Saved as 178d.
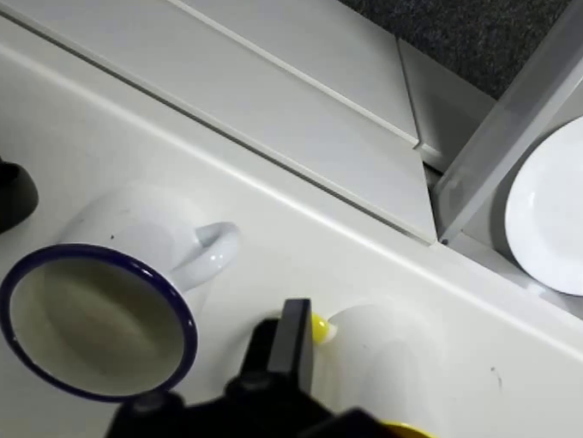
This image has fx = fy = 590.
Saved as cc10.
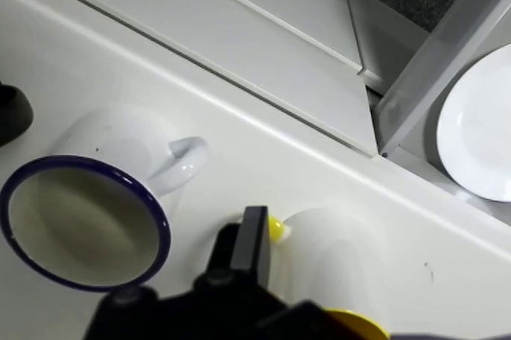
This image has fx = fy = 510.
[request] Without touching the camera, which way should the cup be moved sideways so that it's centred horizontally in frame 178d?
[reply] Right.
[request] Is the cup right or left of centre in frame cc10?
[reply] Left.
